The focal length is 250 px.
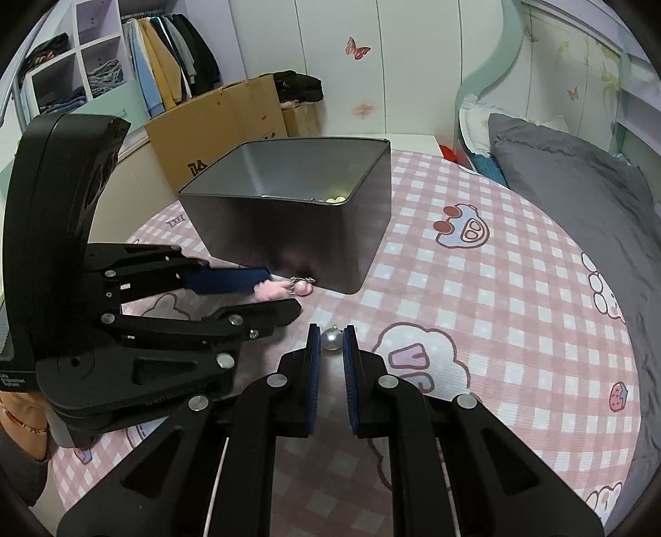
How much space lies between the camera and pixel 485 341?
0.123 meters

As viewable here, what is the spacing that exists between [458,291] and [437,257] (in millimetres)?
32

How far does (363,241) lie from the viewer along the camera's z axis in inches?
5.77

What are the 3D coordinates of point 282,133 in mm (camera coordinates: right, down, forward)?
(-188, -547, 910)

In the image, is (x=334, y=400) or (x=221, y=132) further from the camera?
(x=221, y=132)

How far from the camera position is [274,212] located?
0.133 m

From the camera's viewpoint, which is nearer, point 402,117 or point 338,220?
point 338,220

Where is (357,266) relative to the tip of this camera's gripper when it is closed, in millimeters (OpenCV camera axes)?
(15, -38, 19)

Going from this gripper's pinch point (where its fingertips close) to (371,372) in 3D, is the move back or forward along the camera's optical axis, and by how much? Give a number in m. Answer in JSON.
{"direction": "back", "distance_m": 0.043}

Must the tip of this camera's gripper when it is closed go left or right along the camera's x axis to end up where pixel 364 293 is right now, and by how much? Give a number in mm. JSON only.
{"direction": "right", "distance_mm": 21}

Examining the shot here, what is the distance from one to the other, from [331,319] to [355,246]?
0.151ft

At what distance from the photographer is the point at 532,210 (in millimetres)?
194

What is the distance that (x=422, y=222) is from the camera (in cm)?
19.9

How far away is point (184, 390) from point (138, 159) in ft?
3.431

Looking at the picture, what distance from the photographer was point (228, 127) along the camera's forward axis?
0.649m

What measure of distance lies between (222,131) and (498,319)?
825 millimetres

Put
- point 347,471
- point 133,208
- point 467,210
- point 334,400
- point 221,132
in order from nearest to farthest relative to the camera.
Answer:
point 347,471
point 334,400
point 467,210
point 221,132
point 133,208

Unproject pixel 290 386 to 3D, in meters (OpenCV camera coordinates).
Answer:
(-0.013, 0.038, 0.076)

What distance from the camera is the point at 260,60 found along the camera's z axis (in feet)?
3.235

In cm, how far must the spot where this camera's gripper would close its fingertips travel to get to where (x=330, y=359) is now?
1.3

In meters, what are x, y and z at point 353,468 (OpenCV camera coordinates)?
(0.011, 0.092, 0.092)

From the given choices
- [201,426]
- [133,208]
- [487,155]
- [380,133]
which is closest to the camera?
[201,426]

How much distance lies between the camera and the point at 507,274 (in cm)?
15.0

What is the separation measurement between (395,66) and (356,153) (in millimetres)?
1195

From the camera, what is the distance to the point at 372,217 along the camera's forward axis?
15.4 cm

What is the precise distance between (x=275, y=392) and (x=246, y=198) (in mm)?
103

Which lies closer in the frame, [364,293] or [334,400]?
[334,400]
